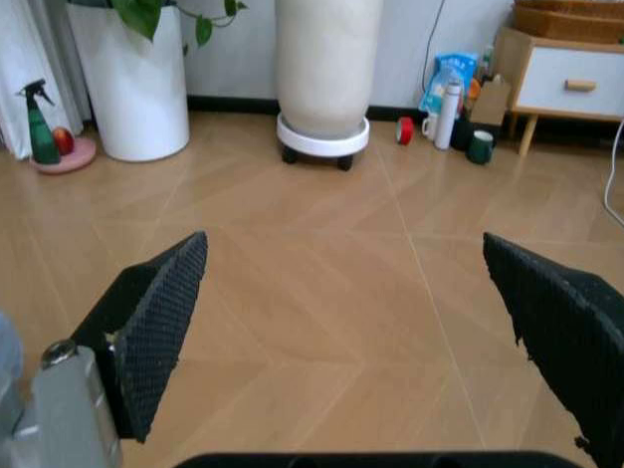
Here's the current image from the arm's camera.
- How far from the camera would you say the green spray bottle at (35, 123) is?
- Roughly 1117 mm.
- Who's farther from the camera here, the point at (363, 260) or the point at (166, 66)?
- The point at (166, 66).
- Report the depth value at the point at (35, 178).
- Roughly 1137 mm.
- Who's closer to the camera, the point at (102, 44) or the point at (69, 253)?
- The point at (69, 253).
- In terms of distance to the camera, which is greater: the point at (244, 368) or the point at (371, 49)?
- The point at (371, 49).
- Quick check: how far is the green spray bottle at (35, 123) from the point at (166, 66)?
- Roughly 476 mm.
